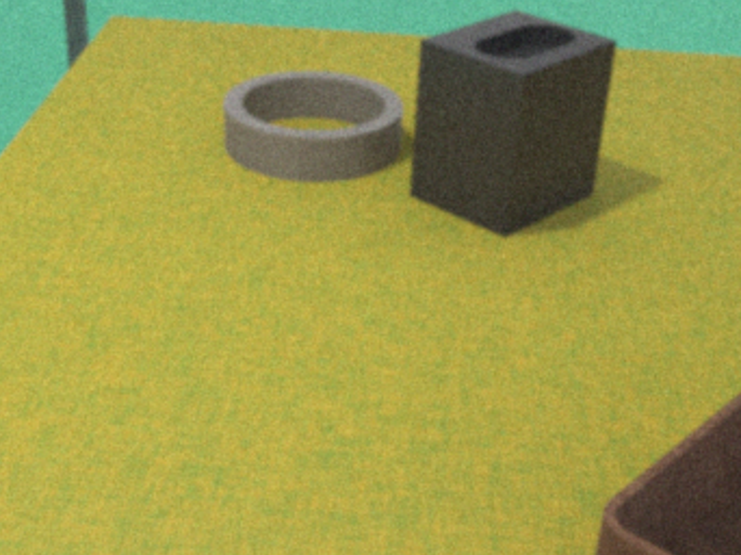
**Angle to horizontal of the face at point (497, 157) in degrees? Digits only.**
90

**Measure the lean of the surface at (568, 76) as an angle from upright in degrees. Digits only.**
0

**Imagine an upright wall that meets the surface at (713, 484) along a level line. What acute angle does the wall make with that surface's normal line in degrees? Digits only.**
90

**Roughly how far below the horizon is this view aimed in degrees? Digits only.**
29

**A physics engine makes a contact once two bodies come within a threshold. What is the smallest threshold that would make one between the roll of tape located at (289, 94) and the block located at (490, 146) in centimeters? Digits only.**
3.0

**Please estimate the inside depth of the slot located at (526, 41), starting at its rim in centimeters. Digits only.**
1.0

